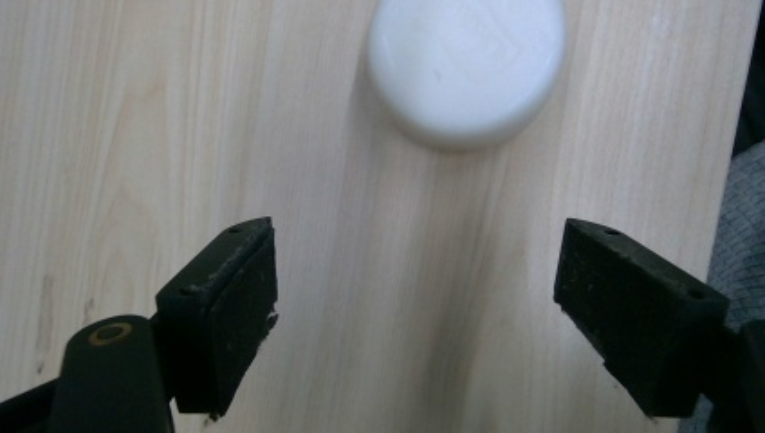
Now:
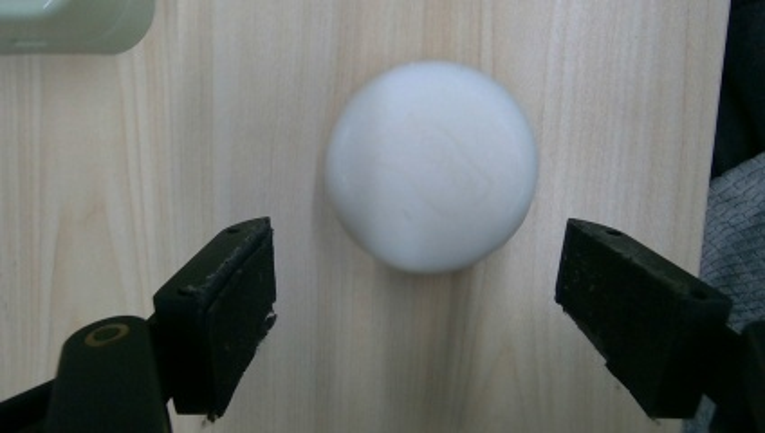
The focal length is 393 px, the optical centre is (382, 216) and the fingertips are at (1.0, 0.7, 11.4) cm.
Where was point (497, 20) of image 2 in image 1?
out of view
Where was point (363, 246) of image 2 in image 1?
[397, 116]
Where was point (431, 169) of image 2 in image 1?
[464, 34]
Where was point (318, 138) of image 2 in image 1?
[364, 25]
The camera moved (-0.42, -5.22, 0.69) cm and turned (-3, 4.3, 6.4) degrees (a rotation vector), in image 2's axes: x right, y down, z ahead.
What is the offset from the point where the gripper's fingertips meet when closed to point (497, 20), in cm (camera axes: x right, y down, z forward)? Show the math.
In image 1: out of view, so can't triangulate
Estimated depth ≈ 14.4 cm
Right of the camera = (x - centre x) × depth / focal length = (497 - 382) × 14.4 / 393 = 4.2 cm
Down from the camera = (y - centre y) × depth / focal length = (20 - 216) × 14.4 / 393 = -7.2 cm
From the fingertips = (right, down, depth) - fingertips = (4.2, -7.2, 14.4) - (1.0, 0.7, 11.4) = (3.2, -7.9, 3.0) cm
Between the fingers? no
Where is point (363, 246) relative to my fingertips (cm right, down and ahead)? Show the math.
In image 1: (397, 116)
Lens distortion: small
With the camera's turn undone = (397, 116) rotated by (3, -4.3, -6.4) degrees = (355, 94)
Parallax in y = 94 - 246 = -152 px
Pixels from centre = 94 - 216 = -122 px
Depth = (focal length × move down - pixels from centre × move ahead) / parallax = (393 × (-5.22) - (-122) × 0.69) / (-152) = (-2051.46 - (-84.18)) / (-152) = -1967.28 / (-152) = 12.9 cm
Right of the camera = (x - centre x) × depth / focal length = (363 - 382) × 12.9 / 393 = -0.6 cm
Down from the camera = (y - centre y) × depth / focal length = (246 - 216) × 12.9 / 393 = 1.0 cm
From the fingertips = (right, down, depth) - fingertips = (-0.6, 1.0, 12.9) - (1.0, 0.7, 11.4) = (-1.6, 0.3, 1.5) cm
Between the fingers? no
